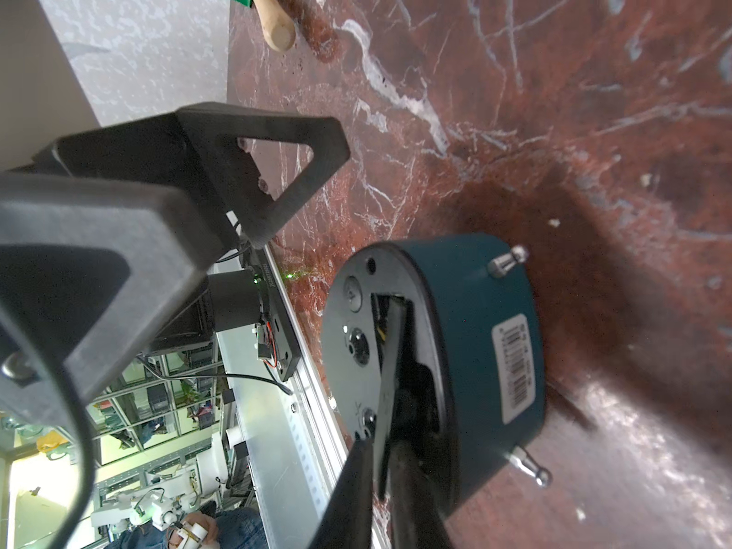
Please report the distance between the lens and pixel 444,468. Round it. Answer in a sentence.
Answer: Pixel 444,468 is at a depth of 9 centimetres.
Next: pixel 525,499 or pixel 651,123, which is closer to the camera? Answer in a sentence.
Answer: From the camera's viewpoint, the closer of pixel 525,499 and pixel 651,123 is pixel 651,123.
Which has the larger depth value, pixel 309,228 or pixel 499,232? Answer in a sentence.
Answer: Of the two, pixel 309,228 and pixel 499,232, the farther is pixel 309,228.
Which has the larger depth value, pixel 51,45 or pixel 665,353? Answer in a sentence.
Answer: Of the two, pixel 51,45 and pixel 665,353, the farther is pixel 51,45.
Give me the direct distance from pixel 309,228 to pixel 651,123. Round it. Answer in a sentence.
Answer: Going straight from pixel 309,228 to pixel 651,123 covers 23 centimetres.
